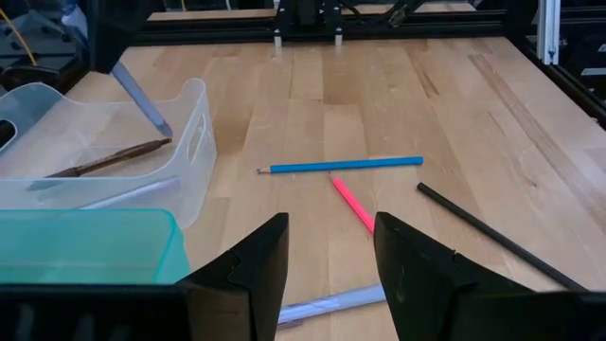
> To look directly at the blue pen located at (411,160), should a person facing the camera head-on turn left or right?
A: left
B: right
A
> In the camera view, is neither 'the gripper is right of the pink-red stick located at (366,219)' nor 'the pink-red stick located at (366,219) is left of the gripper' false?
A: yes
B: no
B
